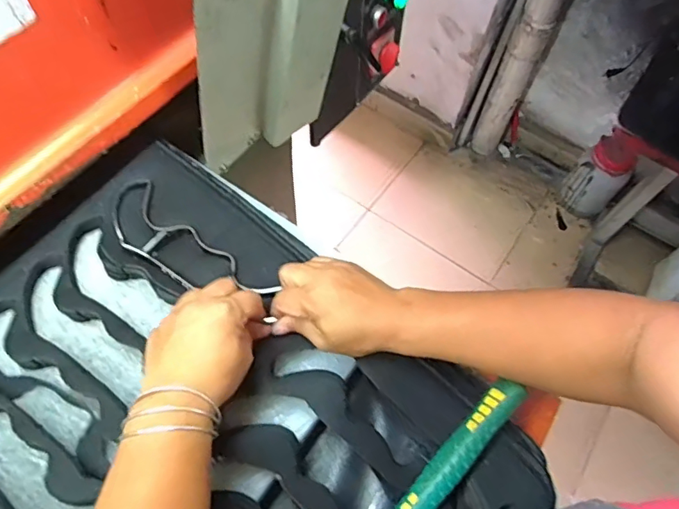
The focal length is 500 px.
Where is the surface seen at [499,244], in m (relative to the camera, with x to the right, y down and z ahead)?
(0.576, -0.035, 1.779)

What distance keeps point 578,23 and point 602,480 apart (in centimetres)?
130.9

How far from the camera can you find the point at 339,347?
433 millimetres

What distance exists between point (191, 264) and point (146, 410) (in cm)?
17.3

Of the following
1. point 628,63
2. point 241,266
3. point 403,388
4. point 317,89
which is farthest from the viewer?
point 628,63

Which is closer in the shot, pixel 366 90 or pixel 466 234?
pixel 366 90

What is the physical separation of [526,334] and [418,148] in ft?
5.266

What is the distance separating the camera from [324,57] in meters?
0.610

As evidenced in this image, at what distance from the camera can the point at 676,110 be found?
3.522 feet

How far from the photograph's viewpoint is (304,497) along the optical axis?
41.7 cm

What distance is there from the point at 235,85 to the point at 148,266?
221mm

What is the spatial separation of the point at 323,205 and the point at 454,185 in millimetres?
513

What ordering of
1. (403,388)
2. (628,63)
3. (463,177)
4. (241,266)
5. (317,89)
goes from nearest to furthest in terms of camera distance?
(403,388) → (241,266) → (317,89) → (628,63) → (463,177)

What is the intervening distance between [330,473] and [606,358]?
268 mm

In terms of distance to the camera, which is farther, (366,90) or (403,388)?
(366,90)

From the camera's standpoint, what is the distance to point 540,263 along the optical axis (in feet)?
5.706

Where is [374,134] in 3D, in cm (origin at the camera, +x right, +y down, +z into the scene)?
(13.1, -44.3, 185.8)

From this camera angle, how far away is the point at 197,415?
0.360 metres

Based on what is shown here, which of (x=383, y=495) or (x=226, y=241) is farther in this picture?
(x=226, y=241)

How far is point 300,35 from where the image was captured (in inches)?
20.99

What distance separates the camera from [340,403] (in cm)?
43.7

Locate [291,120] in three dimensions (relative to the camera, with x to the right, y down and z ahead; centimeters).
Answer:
(-6.3, -17.9, 67.8)

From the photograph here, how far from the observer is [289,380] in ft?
1.513
